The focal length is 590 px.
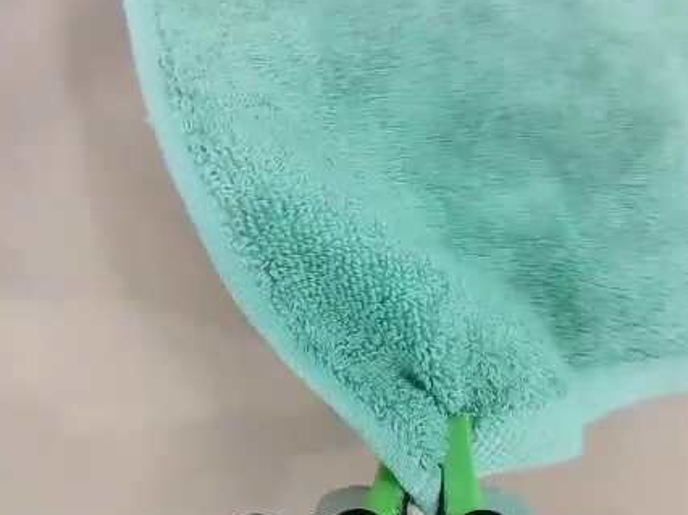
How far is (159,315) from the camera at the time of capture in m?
0.18

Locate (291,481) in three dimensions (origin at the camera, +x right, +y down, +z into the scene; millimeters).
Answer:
(-20, 80, 199)

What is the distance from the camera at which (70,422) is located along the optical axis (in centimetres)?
18.7

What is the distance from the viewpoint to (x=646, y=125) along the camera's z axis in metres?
0.17

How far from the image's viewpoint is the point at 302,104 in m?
0.15

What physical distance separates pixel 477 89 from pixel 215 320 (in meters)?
0.10

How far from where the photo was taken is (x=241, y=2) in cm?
14.8

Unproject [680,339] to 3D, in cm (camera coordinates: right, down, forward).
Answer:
(12.5, 2.9, 19.2)

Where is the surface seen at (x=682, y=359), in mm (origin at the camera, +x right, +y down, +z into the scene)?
(129, 37, 195)

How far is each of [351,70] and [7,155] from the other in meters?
0.11

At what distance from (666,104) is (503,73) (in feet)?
0.19

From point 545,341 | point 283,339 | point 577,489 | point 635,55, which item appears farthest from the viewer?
point 577,489

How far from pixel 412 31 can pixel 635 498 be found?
0.21 metres

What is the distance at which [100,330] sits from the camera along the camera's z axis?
0.583 feet

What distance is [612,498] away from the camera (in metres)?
0.21

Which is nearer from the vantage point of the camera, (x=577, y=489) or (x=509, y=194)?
(x=509, y=194)

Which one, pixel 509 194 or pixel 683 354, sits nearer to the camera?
pixel 509 194

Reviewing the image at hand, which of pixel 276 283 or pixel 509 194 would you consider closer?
pixel 276 283

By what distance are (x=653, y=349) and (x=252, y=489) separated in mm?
157

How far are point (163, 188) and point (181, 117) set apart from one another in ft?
0.10

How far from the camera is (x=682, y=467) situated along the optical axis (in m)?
0.21

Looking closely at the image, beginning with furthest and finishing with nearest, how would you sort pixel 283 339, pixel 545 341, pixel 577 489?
1. pixel 577 489
2. pixel 545 341
3. pixel 283 339

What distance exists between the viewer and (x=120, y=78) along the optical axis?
0.15 m
